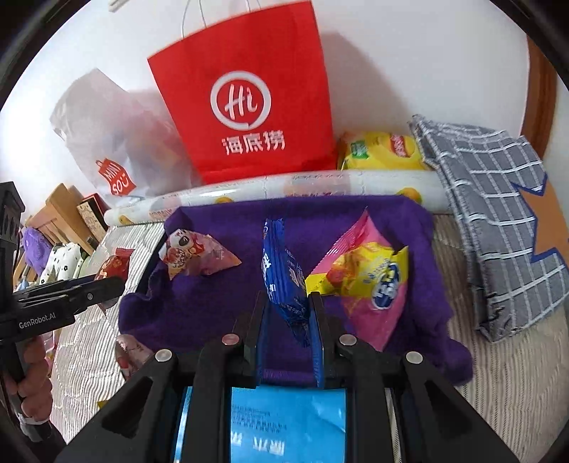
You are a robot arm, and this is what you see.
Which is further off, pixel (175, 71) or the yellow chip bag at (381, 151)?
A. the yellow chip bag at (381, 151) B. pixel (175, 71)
A
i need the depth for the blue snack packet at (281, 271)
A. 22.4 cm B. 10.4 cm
B
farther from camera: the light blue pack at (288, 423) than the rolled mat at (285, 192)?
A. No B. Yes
A
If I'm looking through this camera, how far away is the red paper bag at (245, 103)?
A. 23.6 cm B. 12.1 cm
A
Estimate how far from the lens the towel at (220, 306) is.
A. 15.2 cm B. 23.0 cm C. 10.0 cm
B
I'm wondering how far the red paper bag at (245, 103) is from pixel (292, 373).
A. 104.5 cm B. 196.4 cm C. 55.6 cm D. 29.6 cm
D
